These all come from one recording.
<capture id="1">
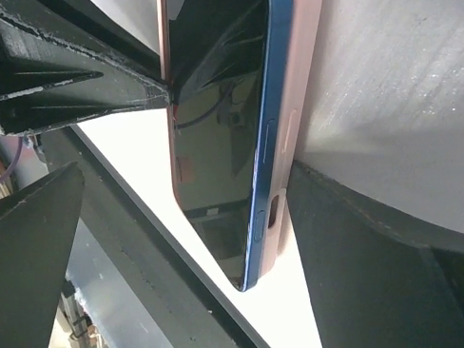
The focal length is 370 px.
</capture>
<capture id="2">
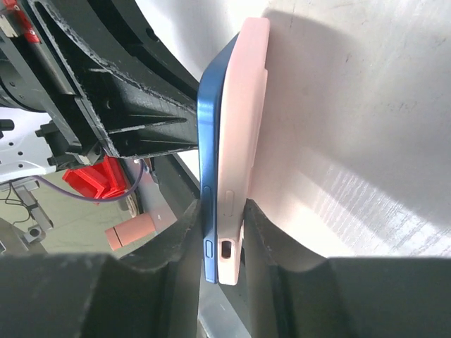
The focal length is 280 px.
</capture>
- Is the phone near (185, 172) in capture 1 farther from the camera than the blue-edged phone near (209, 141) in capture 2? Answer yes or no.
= Yes
